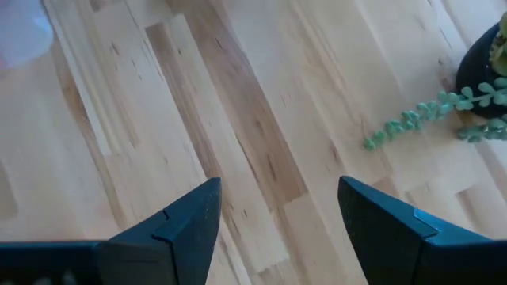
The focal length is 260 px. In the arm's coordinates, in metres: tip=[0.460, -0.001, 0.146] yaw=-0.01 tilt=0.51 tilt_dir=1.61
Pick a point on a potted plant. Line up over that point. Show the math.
Potted plant: at (479, 96)
Going straight down, the gripper lands at: (273, 183)
Error right in the image: about 0.187 m
Error up in the image: about 0.079 m
Image right, in the arm's axes = (cos(yaw), sin(yaw)) = (cos(-0.01), sin(-0.01)) = (1.000, -0.010)
Image up, in the arm's axes = (-sin(yaw), cos(yaw)) = (0.010, 1.000)
Move = error right * image right + error up * image up = 0.187 * (1.000, -0.010) + 0.079 * (0.010, 1.000) = (0.188, 0.077) m
Goal = tip + move = (0.460, -0.001) + (0.188, 0.077) = (0.648, 0.076) m
Length of the move = sqrt(0.188^2 + 0.077^2) = 0.203 m
Already lined up (within 0.02 m)? 0.203 >= 0.02, so no
